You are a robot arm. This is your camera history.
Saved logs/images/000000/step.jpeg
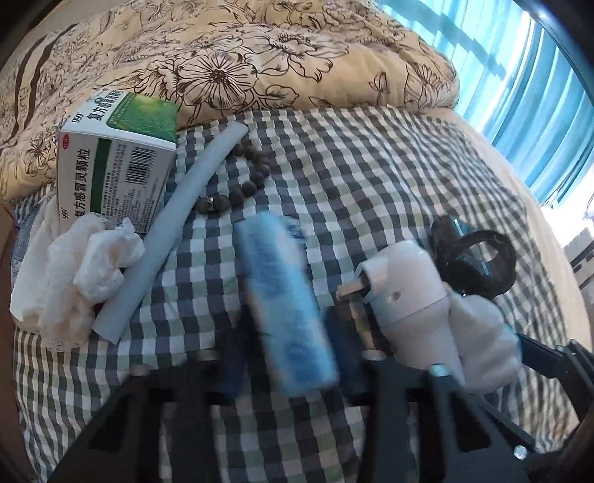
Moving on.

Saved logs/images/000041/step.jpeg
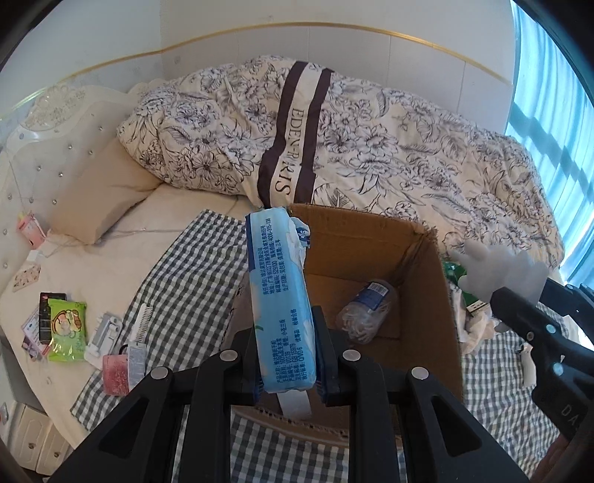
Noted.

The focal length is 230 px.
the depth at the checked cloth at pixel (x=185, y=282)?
397 mm.
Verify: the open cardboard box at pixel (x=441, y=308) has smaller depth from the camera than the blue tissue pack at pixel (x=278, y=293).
No.
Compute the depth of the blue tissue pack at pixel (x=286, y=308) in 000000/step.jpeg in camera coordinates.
80 mm.
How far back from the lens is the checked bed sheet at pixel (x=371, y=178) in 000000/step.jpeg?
174 mm.
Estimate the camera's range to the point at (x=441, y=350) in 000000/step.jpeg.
89 mm.
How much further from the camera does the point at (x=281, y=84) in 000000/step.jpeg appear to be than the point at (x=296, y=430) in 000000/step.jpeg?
113 mm.
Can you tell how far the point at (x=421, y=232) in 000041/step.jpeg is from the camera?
289 mm.
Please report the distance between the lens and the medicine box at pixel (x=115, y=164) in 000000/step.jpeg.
96 mm.
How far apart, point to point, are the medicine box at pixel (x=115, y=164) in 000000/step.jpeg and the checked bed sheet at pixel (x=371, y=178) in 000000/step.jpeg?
186 mm.
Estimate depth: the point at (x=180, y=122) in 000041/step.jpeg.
524 mm.
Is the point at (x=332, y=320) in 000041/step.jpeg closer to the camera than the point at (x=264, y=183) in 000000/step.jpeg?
No.
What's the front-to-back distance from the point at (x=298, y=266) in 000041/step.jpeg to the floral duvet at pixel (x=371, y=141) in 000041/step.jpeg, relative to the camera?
494 mm.
